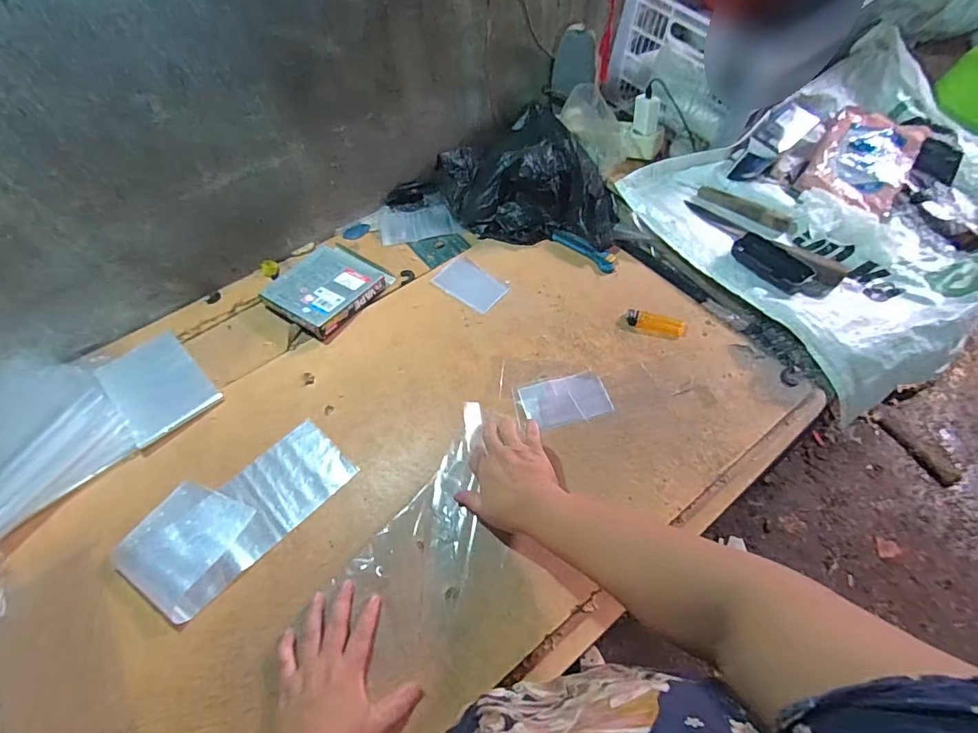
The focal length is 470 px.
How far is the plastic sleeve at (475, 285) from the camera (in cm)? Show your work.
Edge pixels: (442, 267), (497, 302)
Physical span ≈ 10.3 cm
Span in pixels = √((497 − 442)² + (302 − 267)²) = 65 px
Distance from the camera = focal length × physical span ÷ span in pixels = 470 × 10.3 ÷ 65 = 74.5 cm
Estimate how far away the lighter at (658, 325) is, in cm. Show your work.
Edge pixels: (624, 317), (685, 332)
Physical span ≈ 9.0 cm
Span in pixels = √((685 − 624)² + (332 − 317)²) = 63 px
Distance from the camera = focal length × physical span ÷ span in pixels = 470 × 9.0 ÷ 63 = 67.1 cm
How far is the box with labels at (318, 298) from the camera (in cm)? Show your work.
Edge pixels: (260, 297), (393, 279)
Physical span ≈ 21.1 cm
Span in pixels = √((393 − 260)² + (297 − 279)²) = 134 px
Distance from the camera = focal length × physical span ÷ span in pixels = 470 × 21.1 ÷ 134 = 74.0 cm
